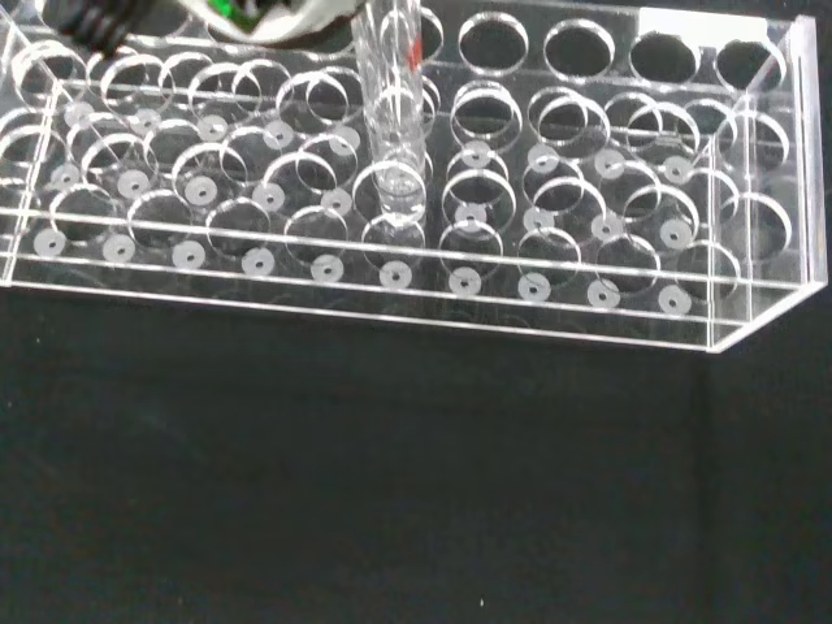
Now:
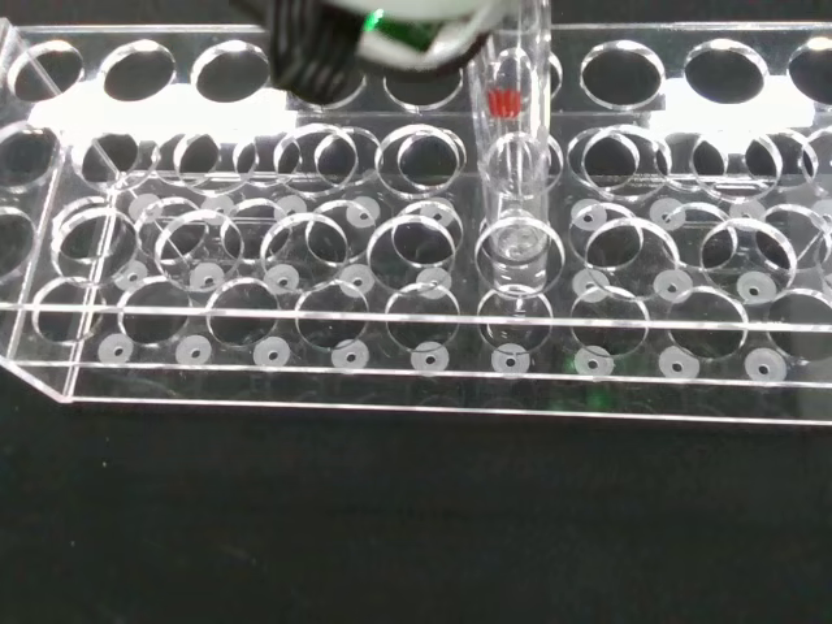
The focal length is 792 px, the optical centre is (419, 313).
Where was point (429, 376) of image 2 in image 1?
[321, 286]
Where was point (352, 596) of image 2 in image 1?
[248, 459]
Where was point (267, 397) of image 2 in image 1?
[186, 293]
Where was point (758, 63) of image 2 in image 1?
[607, 42]
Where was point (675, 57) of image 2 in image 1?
[539, 31]
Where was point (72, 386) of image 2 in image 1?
[10, 273]
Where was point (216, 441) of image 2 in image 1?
[138, 327]
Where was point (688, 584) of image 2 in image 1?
[518, 462]
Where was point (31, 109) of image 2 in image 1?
out of view
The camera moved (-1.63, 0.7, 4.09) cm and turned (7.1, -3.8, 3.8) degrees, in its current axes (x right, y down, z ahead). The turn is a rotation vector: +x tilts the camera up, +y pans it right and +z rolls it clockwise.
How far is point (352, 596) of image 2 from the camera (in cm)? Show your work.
Match in image 1: (248, 459)
Lens distortion: small
Without the rotation = (248, 459) rotated by (-7.1, 3.8, -3.8) degrees = (311, 571)
Shift in x = 311 - 352 = -41 px
Pixels from centre = 311 - 419 = -108 px
Depth = (focal length * move right - pixels from centre * move ahead) / shift = (792 * (-1.63) - (-108) * 4.09) / (-41) = (-1290.96 - (-441.72)) / (-41) = -849.24 / (-41) = 20.7 cm
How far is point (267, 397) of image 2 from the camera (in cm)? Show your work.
Match in image 1: (186, 293)
Lens distortion: small
Without the rotation = (186, 293) rotated by (-7.1, 3.8, -3.8) degrees = (243, 404)
Shift in x = 243 - 267 = -24 px
Pixels from centre = 243 - 419 = -176 px
Depth = (focal length * move right - pixels from centre * move ahead) / shift = (792 * (-1.63) - (-176) * 4.09) / (-24) = (-1290.96 - (-719.84)) / (-24) = -571.12 / (-24) = 23.8 cm
